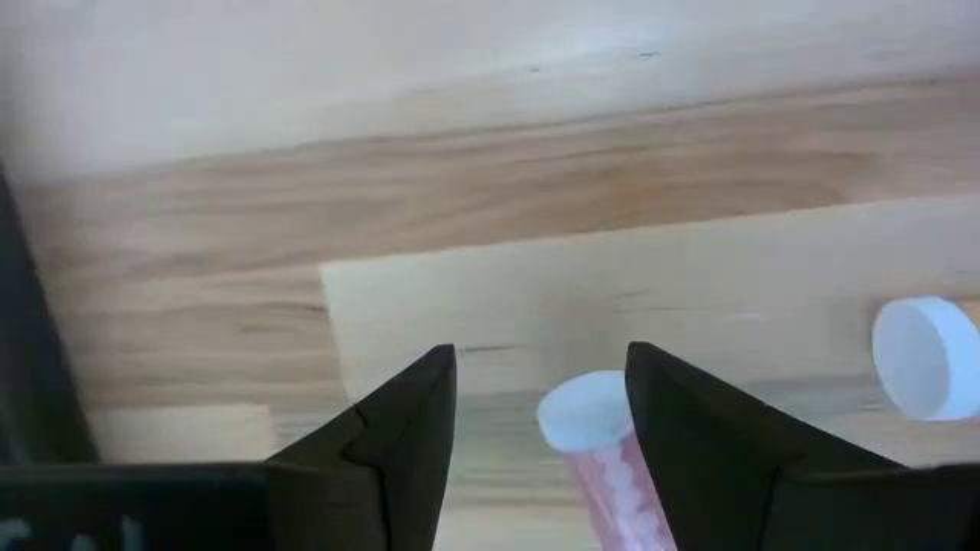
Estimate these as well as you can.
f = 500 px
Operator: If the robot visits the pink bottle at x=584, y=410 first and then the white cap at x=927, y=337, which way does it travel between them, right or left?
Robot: right
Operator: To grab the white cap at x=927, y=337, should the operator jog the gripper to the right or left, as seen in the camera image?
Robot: right
